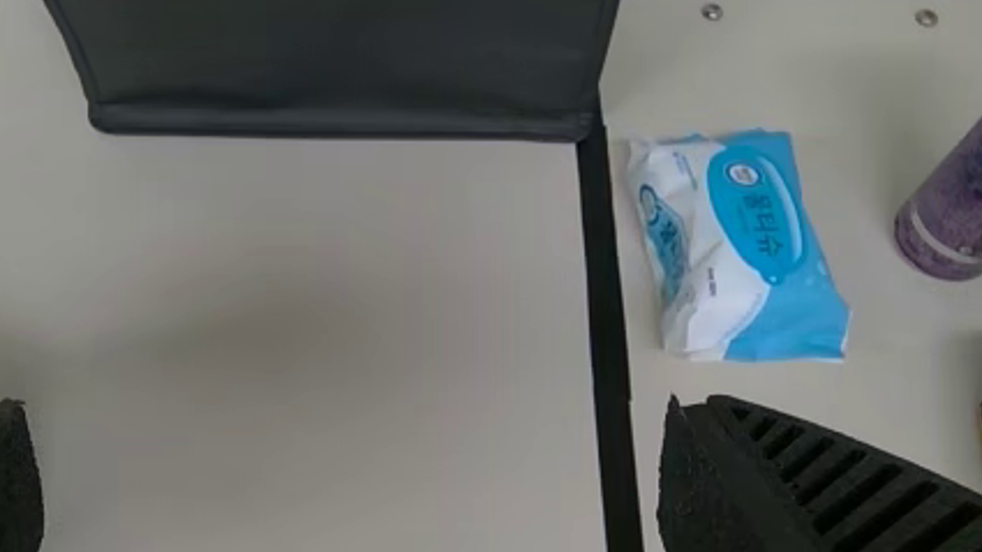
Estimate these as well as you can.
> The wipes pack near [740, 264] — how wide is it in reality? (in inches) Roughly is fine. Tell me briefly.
Edge to edge, the wipes pack near [740, 264] spans 3 in.
